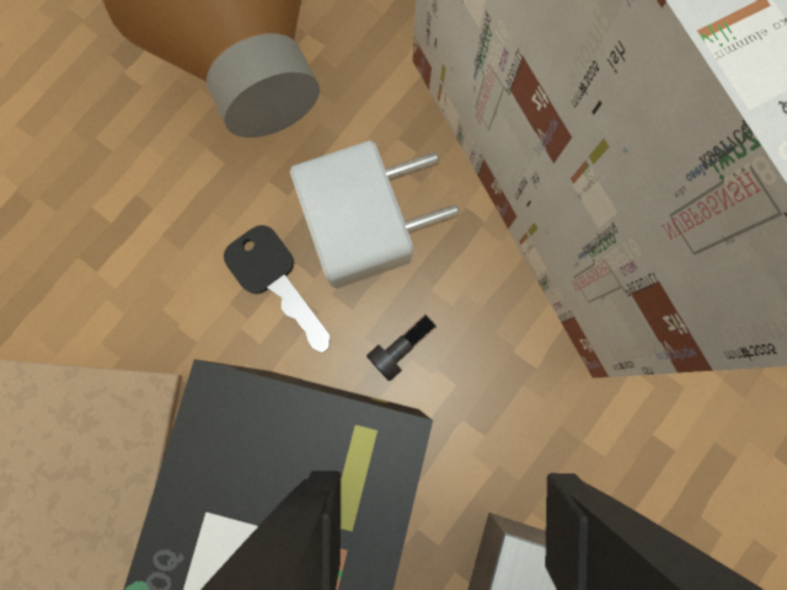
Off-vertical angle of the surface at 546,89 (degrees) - 0°
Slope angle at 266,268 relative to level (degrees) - 0°
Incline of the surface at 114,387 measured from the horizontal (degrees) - 9°
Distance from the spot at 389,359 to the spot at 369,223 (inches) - 1.7 in
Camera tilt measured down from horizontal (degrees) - 81°
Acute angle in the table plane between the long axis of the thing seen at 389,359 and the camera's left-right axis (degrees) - 42°
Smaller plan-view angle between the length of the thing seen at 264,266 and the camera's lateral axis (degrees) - 53°
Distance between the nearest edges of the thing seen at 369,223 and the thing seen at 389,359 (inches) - 0.7 in
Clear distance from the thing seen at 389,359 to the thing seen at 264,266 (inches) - 0.5 in
